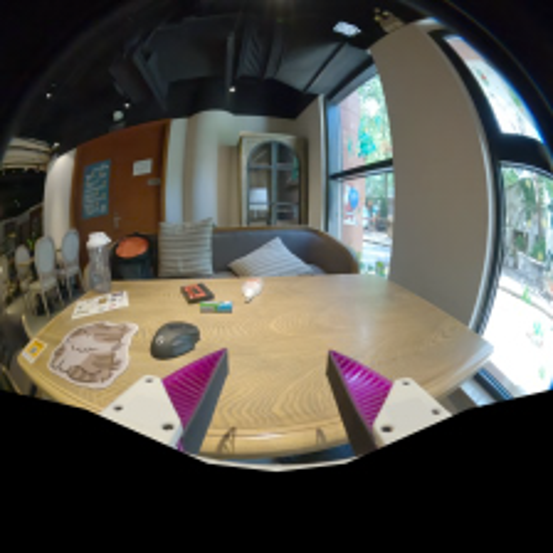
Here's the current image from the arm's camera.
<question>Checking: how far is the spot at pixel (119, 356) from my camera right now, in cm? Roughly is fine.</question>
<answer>roughly 31 cm</answer>
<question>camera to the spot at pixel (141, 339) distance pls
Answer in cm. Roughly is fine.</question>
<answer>roughly 38 cm</answer>
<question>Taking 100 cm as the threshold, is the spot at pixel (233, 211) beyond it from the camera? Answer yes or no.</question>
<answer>yes</answer>
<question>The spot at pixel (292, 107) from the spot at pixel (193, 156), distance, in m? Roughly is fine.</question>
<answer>roughly 1.53 m</answer>
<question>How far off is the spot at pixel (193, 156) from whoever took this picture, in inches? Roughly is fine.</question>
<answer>roughly 94 in</answer>
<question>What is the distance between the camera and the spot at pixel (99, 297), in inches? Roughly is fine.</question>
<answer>roughly 22 in</answer>
